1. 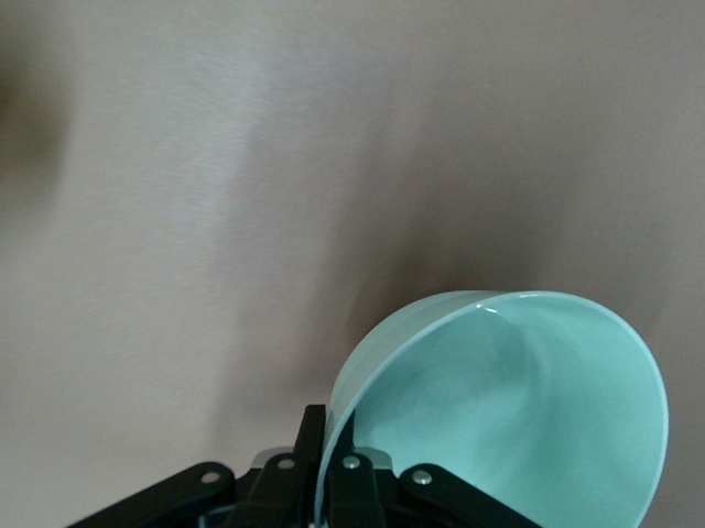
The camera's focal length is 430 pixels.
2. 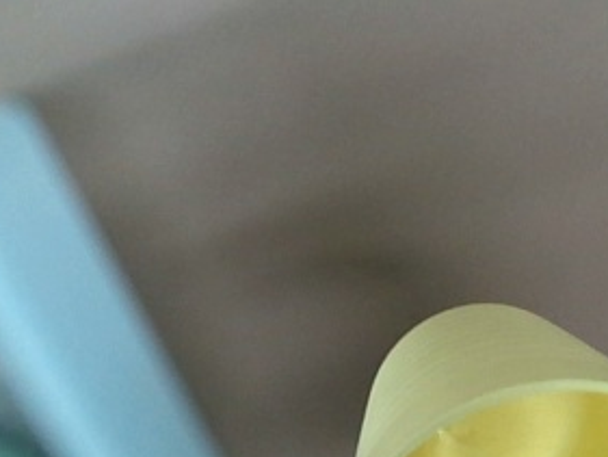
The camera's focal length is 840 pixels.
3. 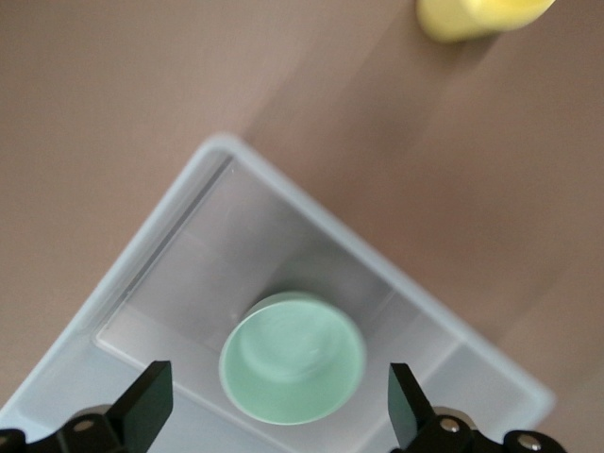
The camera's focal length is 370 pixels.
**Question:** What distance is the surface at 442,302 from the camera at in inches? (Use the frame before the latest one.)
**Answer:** Looks like 13.0 in.

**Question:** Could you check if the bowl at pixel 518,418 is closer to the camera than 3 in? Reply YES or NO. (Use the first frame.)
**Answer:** NO

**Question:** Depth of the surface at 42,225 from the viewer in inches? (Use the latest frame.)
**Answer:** About 11.5 in.

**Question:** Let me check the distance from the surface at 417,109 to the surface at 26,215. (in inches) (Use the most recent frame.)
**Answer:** Best guess: 12.8 in.

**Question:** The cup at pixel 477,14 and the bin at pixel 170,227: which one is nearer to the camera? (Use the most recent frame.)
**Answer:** Closer: the cup

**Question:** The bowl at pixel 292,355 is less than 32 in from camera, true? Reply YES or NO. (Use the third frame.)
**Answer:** YES

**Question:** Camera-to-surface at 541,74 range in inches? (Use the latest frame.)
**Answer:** The surface at 541,74 sits about 11.8 in away.

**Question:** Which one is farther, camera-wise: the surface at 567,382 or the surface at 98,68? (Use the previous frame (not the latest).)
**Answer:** The surface at 98,68 is the more distant one.

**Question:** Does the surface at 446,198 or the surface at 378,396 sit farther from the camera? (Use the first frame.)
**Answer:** It would be the surface at 378,396.

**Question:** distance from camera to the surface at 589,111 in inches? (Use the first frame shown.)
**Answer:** The depth is 5.9 in.

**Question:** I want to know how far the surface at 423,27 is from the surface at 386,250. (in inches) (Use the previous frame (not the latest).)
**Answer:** Looks like 3.4 in.

